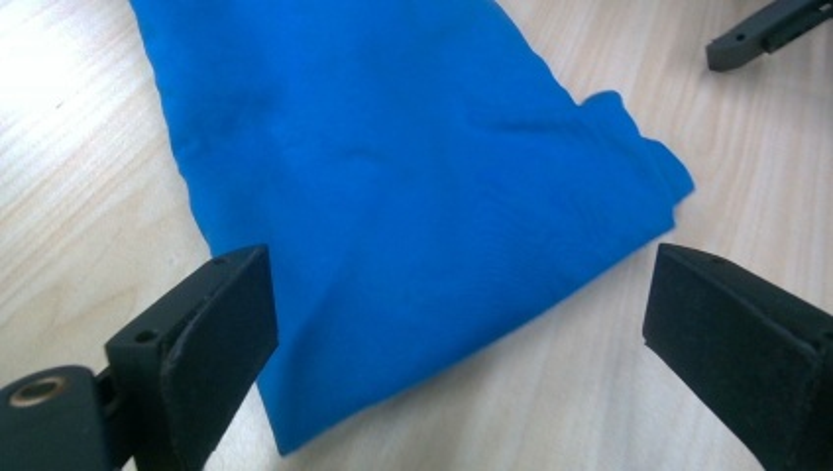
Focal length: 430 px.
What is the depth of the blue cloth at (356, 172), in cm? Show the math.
Actual span ≈ 15.1 cm
Opposite edges: (203, 229), (567, 95)
Span in the image = √((567 − 203)² + (229 − 95)²) = 388 px
Distance = focal length × actual span ÷ span in the image = 430 × 15.1 ÷ 388 = 16.7 cm
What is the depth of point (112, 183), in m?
0.152
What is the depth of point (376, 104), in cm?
16.9
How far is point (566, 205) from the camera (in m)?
0.159
